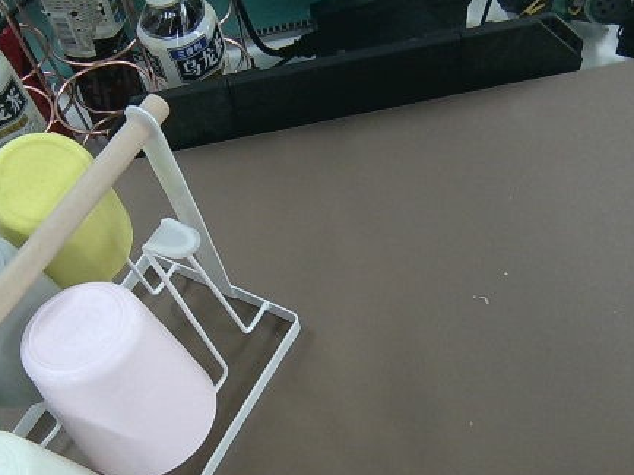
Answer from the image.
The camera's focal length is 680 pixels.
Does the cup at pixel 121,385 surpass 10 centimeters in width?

no

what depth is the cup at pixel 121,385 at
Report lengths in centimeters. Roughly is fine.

30 centimeters

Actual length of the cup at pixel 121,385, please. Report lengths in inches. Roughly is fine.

4 inches

